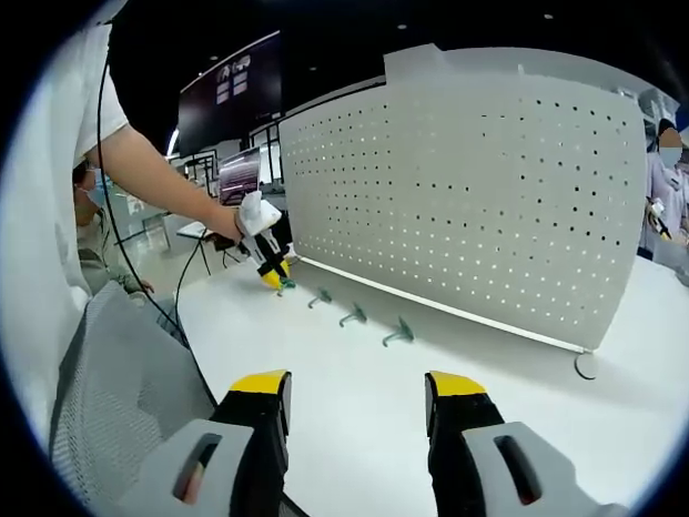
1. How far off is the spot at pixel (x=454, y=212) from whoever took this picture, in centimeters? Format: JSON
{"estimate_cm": 30.4}
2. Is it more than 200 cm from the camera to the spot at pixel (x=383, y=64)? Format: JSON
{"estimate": true}
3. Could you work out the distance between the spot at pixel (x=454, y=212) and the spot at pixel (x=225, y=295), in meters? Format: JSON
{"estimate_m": 0.486}
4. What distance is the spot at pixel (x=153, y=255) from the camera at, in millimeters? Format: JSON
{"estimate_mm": 3200}
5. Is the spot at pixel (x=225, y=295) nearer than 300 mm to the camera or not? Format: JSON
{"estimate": false}
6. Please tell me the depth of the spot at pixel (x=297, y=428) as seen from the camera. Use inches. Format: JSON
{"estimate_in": 7.8}
